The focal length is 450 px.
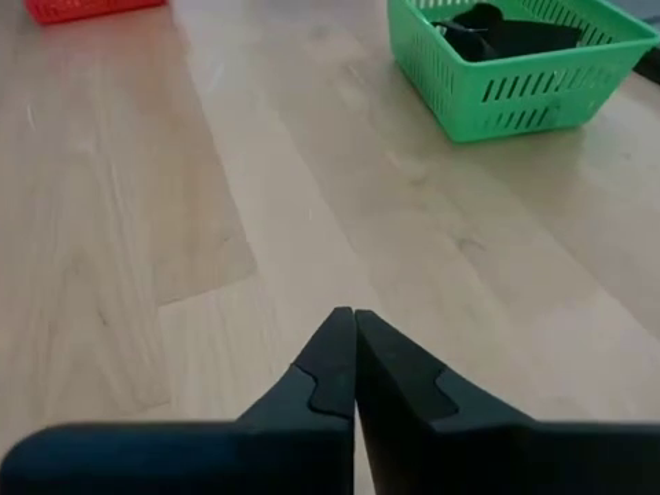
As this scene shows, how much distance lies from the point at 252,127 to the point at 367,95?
0.280ft

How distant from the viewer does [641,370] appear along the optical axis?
17.1 cm

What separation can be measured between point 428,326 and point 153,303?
121 millimetres

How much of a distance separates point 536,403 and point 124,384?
156mm

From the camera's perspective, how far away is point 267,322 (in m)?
0.189

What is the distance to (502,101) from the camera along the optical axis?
25.0cm

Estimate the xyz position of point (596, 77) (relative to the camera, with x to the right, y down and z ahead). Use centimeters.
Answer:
(14.7, -9.4, 25.0)

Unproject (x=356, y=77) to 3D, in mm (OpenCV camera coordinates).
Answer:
(20, -126, 332)

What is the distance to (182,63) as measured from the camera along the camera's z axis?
0.355 m

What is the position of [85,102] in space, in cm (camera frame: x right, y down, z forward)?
(-17.8, -10.6, 31.7)

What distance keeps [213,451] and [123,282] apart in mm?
192

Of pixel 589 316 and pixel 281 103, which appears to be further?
pixel 281 103

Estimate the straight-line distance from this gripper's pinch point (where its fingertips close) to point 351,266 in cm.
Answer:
10.0

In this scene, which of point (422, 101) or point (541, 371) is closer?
point (541, 371)

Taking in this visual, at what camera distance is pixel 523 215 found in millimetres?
230

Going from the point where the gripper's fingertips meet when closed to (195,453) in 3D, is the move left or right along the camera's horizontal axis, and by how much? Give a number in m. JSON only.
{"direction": "left", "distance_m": 0.017}

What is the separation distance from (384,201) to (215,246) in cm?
9.1

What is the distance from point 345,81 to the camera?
328 millimetres

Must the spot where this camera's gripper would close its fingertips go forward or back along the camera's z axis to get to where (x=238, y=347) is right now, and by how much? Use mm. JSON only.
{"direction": "forward", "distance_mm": 72}

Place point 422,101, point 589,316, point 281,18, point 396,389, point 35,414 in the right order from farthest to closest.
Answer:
point 281,18, point 422,101, point 589,316, point 35,414, point 396,389

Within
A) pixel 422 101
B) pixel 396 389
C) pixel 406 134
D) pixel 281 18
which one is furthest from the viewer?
pixel 281 18

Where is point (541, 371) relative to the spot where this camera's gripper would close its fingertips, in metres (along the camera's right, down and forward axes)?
(0.074, 0.028, 0.062)

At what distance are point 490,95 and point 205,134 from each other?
173 mm

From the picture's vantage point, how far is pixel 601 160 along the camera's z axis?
0.851 feet

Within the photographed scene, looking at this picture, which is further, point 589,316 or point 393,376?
point 589,316

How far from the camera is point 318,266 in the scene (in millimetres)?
209

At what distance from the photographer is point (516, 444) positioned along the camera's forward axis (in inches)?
1.49
